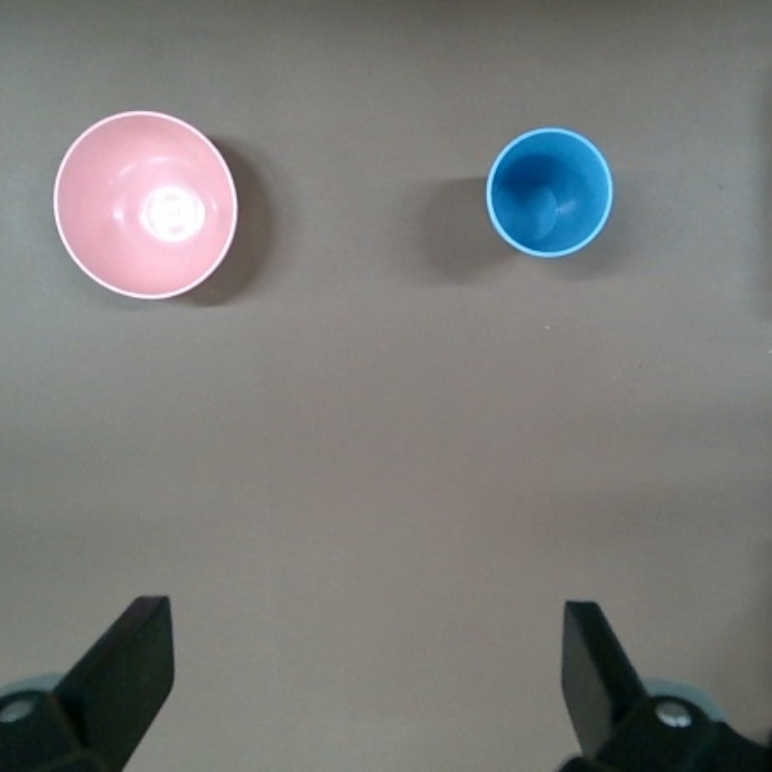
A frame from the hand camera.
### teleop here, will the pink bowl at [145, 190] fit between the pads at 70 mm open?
no

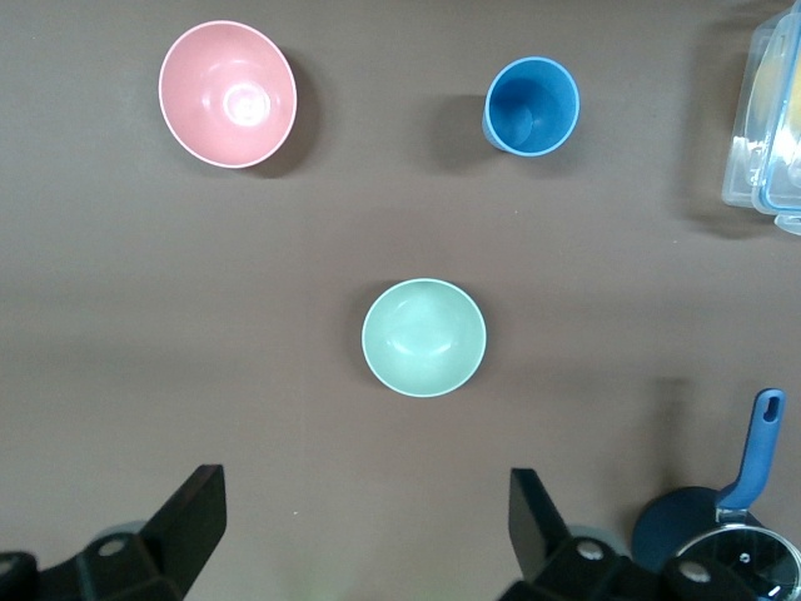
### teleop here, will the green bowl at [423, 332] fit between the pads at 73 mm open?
no

